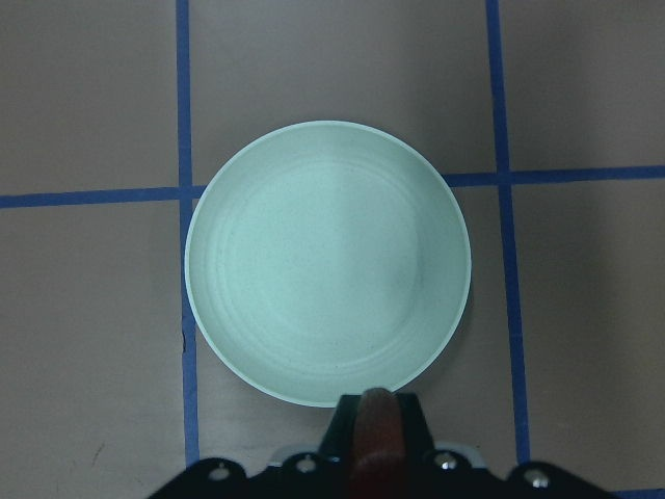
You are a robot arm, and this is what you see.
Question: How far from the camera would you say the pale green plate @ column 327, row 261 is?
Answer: About 14.1 inches.

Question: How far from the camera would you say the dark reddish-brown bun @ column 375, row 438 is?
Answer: About 5.1 inches.

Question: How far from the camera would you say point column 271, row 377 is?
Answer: About 13.4 inches.

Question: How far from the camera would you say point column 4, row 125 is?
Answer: About 14.5 inches.

